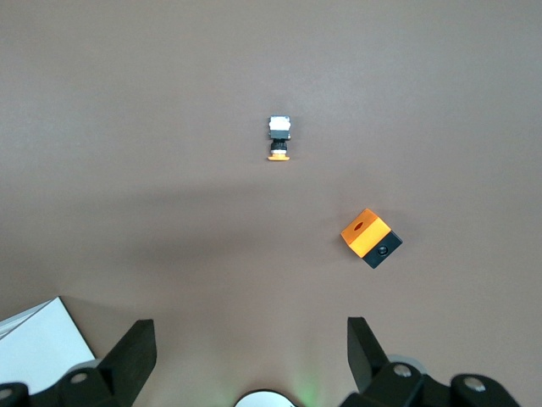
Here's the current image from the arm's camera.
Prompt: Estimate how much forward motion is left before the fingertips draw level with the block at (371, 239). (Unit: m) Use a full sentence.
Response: The forward distance from the fingertips along the approach axis to the block at (371, 239) is 0.395 metres.

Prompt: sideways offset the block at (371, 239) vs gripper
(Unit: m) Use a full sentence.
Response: The horizontal offset in the image from the tool tip to the block at (371, 239) is 0.183 metres to the right.

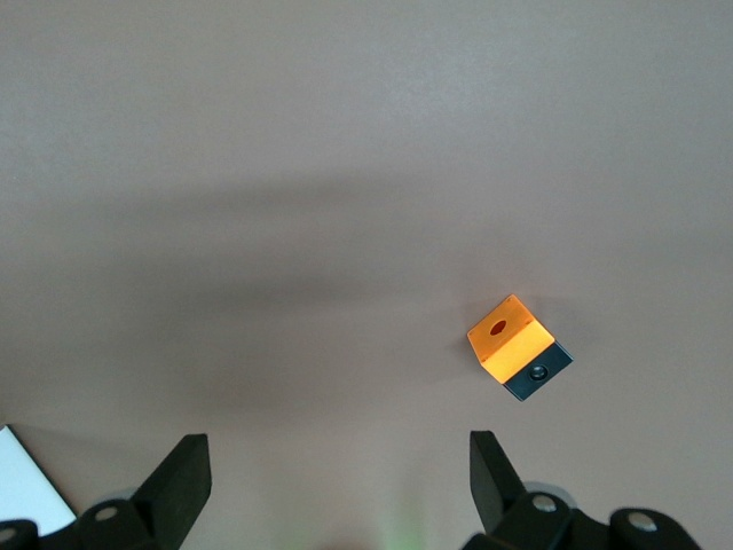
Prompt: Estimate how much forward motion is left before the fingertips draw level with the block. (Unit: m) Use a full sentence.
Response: The forward distance from the fingertips along the approach axis to the block is 0.274 metres.

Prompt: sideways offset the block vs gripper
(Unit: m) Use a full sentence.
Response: The horizontal offset in the image from the tool tip to the block is 0.160 metres to the right.

